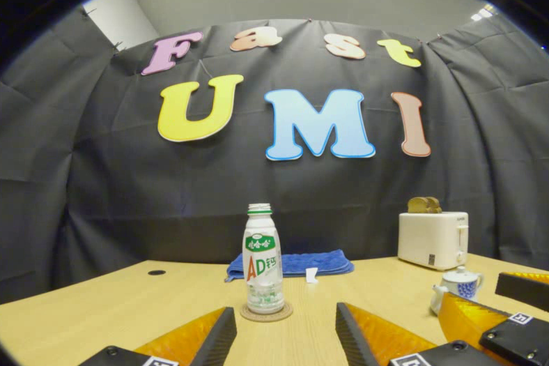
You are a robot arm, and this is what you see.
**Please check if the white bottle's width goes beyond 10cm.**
no

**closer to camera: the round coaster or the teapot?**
In this photo, of the round coaster and the teapot, the one closer to the camera is the teapot.

